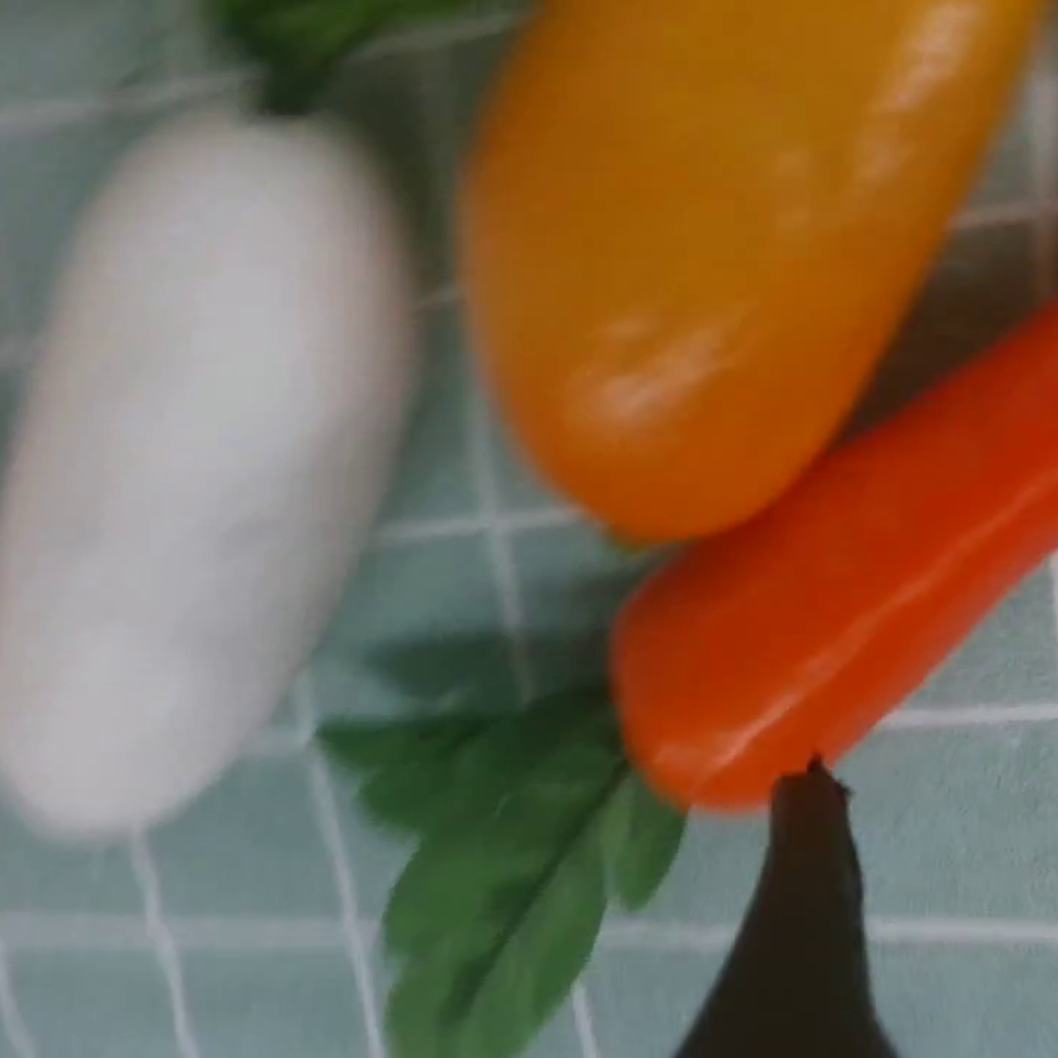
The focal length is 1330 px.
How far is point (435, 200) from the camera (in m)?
0.23
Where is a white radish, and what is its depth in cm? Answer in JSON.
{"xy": [222, 384], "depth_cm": 20.1}
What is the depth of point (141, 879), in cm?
29.9
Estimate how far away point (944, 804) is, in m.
0.24
